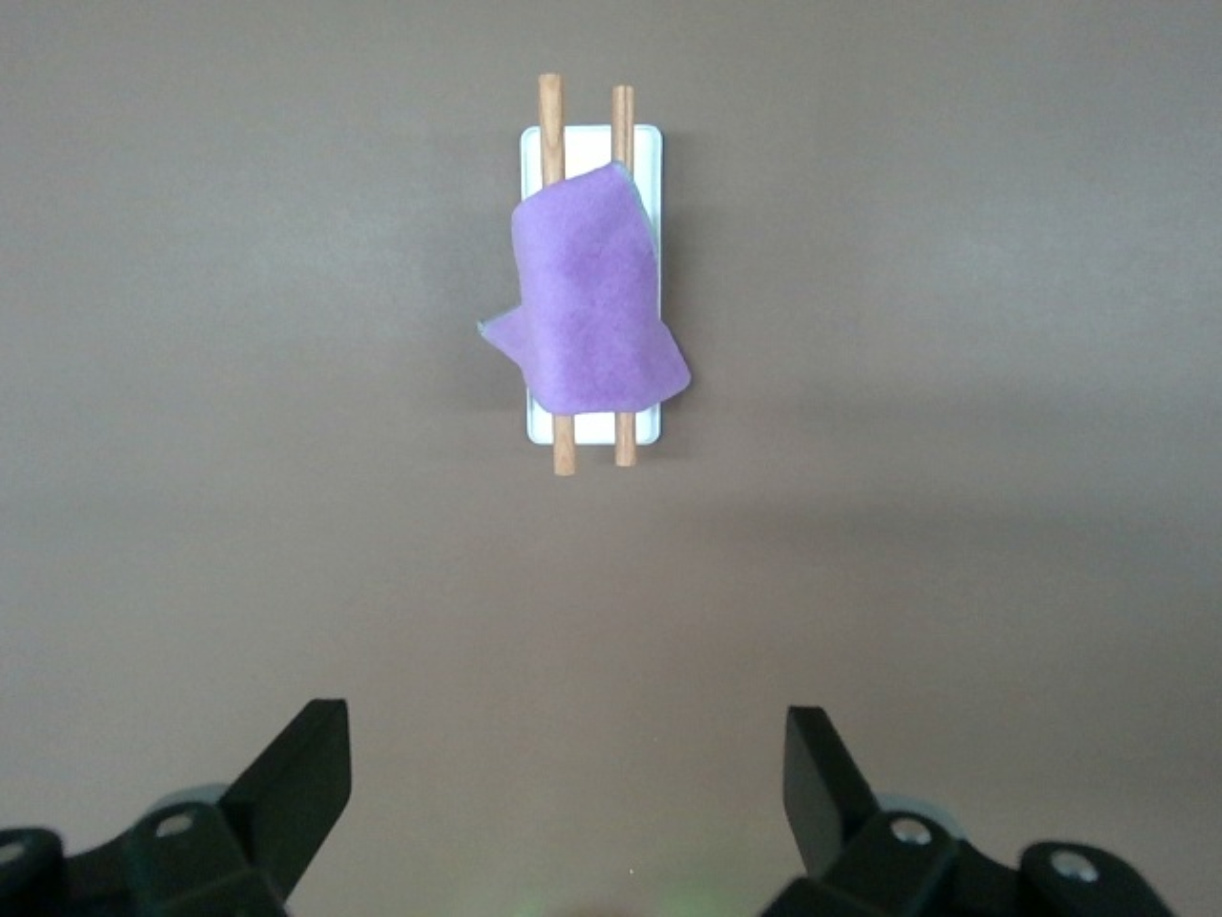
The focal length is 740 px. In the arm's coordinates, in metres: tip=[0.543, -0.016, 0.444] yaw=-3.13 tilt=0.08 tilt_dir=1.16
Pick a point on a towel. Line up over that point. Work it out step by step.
Towel: pixel (589, 297)
Where the gripper would land: (622, 456)
Offset right in the image ≈ -0.015 m
Offset up in the image ≈ 0.118 m
Image right, in the arm's axes = (cos(yaw), sin(yaw)) = (cos(-3.13), sin(-3.13)) = (-1.000, -0.012)
Image up, in the arm's axes = (-sin(yaw), cos(yaw)) = (0.012, -1.000)
Move = offset right * image right + offset up * image up = -0.015 * (-1.000, -0.012) + 0.118 * (0.012, -1.000) = (0.016, -0.118) m
Goal = tip + move = (0.543, -0.016) + (0.016, -0.118) = (0.559, -0.134) m
Distance to move = sqrt(0.016^2 + (-0.118)^2) = 0.119 m
Already lined up (within 0.02 m)? 0.119 >= 0.02, so no
